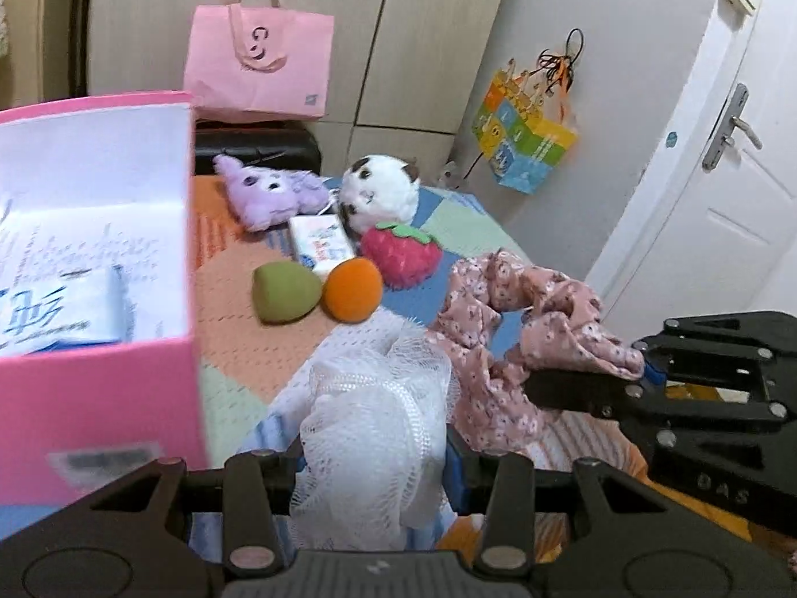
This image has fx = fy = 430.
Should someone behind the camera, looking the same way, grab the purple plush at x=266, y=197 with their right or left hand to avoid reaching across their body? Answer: Left.
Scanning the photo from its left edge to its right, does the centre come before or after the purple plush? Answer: After.
